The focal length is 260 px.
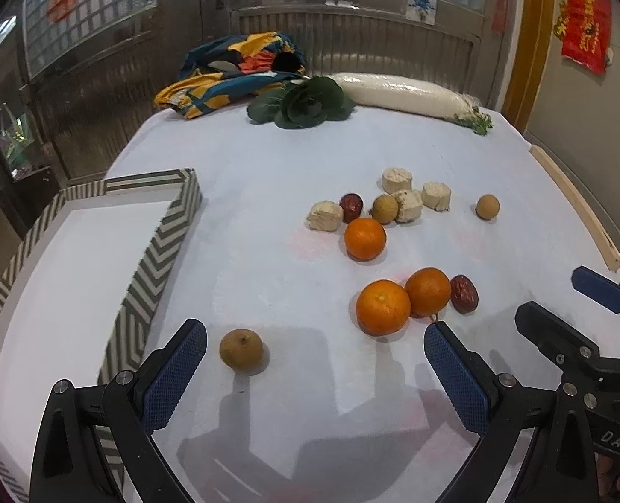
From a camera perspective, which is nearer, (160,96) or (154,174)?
(154,174)

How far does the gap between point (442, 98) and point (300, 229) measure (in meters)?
0.40

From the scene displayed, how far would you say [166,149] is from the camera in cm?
33.4

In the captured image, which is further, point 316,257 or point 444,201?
point 444,201

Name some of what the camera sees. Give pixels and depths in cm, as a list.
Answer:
- white table (275, 178): 26.9 cm
- striped tray (164, 247): 17.7 cm
- small brown longan (242, 351): 13.1 cm

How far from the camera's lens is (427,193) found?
234 millimetres

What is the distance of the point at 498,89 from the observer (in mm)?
506

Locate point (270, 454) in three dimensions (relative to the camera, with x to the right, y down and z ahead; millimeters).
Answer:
(-22, 110, 110)

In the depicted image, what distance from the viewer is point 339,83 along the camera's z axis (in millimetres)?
401

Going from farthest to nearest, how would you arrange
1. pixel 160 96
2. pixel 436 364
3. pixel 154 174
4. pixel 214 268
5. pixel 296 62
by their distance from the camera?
1. pixel 296 62
2. pixel 160 96
3. pixel 154 174
4. pixel 214 268
5. pixel 436 364

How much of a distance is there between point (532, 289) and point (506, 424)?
20.1 centimetres

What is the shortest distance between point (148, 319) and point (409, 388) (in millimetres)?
176

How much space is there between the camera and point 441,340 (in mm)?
91

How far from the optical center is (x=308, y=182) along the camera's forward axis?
0.866 ft

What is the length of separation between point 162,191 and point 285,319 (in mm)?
188

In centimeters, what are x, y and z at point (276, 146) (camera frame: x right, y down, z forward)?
(-4.3, -13.3, 31.6)

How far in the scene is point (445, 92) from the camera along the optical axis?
1.249ft

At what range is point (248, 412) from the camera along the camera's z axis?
12.6 centimetres
